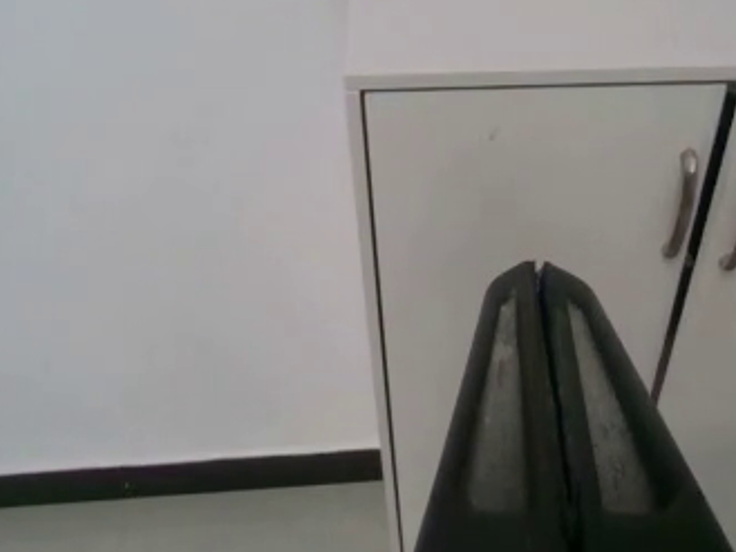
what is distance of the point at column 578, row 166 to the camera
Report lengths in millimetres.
411 mm.
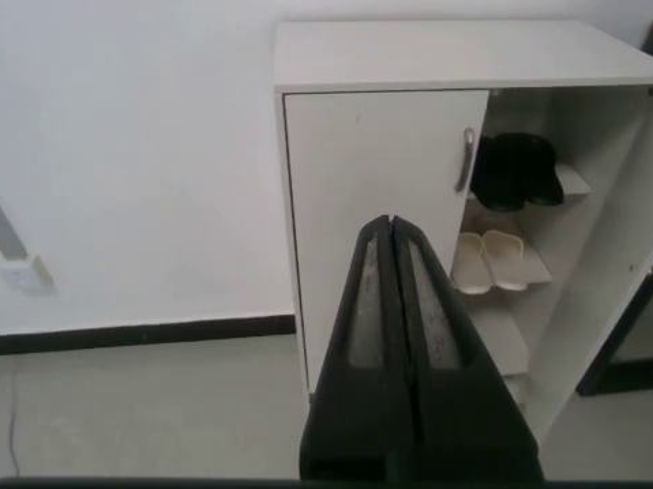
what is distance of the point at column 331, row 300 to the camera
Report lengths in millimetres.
589 mm.
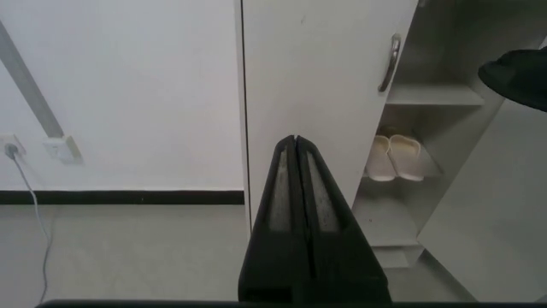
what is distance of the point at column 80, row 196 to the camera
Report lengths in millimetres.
832 mm.
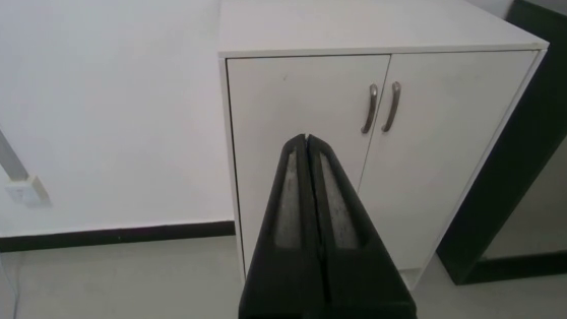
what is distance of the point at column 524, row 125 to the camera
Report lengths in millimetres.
618 mm.
